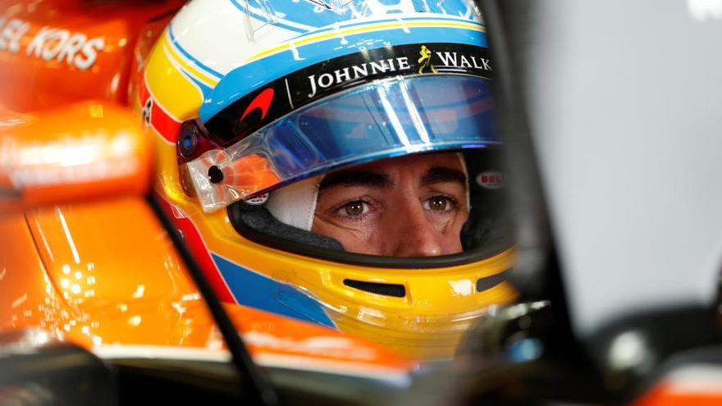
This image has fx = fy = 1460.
- more distant: pixel x=233, y=177 or pixel x=523, y=66: pixel x=233, y=177
- estimated depth of pixel x=520, y=127: 635 mm
- camera range to the helmet visor: 961 mm
- range the helmet visor at x=349, y=135 to pixel x=520, y=127: 335 mm
- pixel x=198, y=194 camera range: 1003 mm
